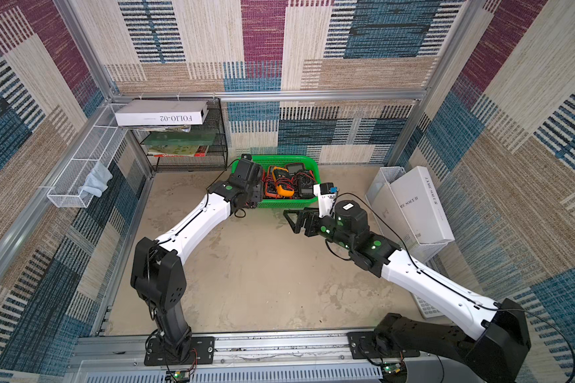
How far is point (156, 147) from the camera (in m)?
1.03
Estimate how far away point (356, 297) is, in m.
0.85
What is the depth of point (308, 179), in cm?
101.5
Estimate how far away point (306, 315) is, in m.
0.81
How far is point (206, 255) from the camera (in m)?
0.95
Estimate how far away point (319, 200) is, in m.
0.67
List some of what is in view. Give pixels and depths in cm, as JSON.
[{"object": "red ANENG multimeter", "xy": [292, 168], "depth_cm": 109.2}, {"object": "green book on shelf", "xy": [175, 143], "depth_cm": 94.8}, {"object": "black wire shelf rack", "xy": [218, 155], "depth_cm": 103.0}, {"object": "white box upright", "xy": [417, 196], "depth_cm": 85.1}]
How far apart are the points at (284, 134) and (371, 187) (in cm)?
44.5
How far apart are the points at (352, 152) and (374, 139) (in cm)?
11.1
